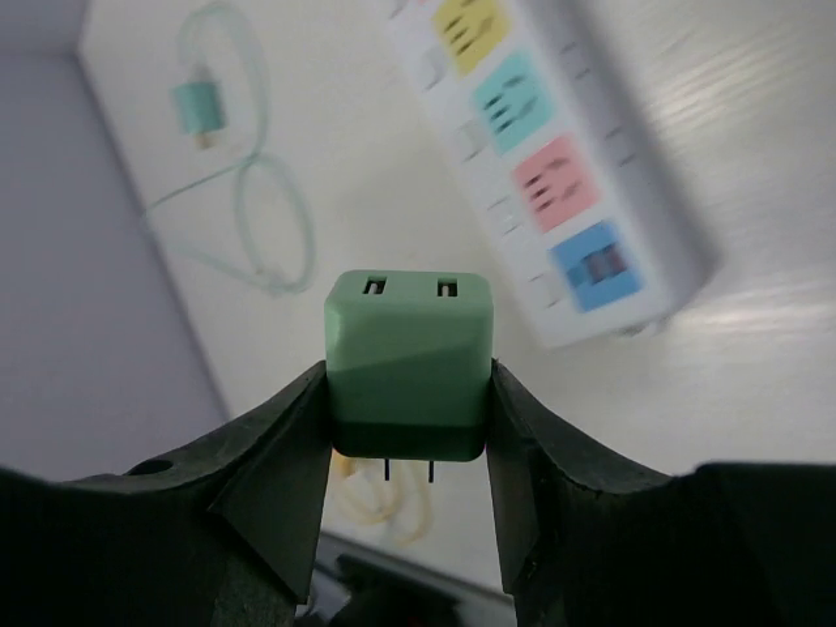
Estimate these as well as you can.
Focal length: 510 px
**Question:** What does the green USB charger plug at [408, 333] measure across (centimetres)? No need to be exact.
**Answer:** 4 centimeters

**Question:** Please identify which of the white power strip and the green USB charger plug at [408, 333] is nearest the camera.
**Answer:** the green USB charger plug

